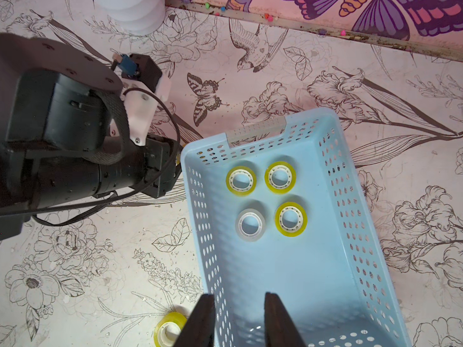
the roll at [171, 322] lateral side relative to the gripper: Left
Gripper-view vertical move to the roll at [171, 322]: Down
approach-axis distance from the jaw tips to the roll at [171, 322]: 0.134 m
